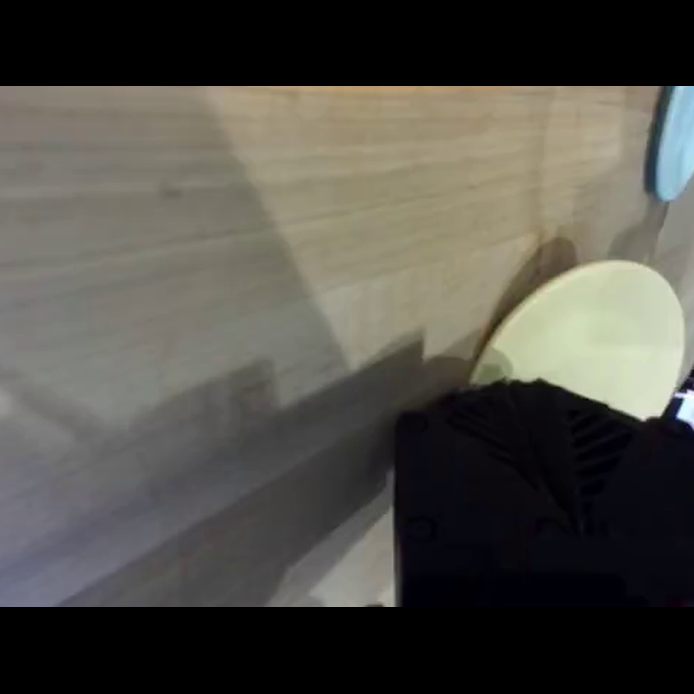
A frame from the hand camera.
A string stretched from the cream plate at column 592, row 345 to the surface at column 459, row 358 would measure 5.9 cm.
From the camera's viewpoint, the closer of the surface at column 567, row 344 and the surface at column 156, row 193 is the surface at column 156, row 193.
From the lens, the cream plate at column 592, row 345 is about 20.0 cm away.
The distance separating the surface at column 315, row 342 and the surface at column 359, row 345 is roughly 1.7 cm.
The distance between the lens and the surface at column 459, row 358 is 18.2 cm.
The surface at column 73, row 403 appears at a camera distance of 8.5 cm.
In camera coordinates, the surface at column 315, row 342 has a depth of 12.3 cm.
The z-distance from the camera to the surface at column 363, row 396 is 14.6 cm.
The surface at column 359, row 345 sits 13.6 cm from the camera.
